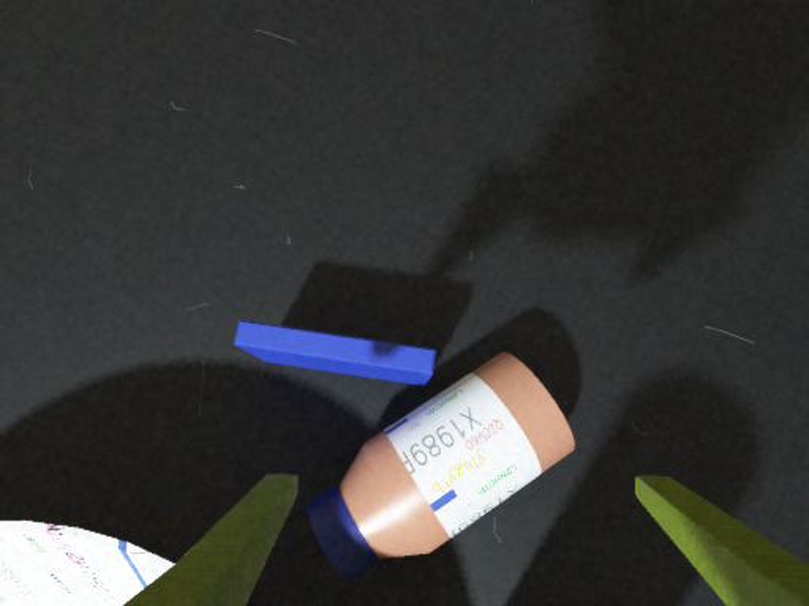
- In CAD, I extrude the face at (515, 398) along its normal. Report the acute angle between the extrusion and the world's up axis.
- roughly 17°
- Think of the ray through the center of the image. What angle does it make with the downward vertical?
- roughly 14°
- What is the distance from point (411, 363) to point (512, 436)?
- roughly 4 centimeters
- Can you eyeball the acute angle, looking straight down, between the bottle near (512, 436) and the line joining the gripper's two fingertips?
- roughly 33°
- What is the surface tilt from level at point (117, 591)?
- roughly 52°
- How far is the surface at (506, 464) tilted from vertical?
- roughly 63°
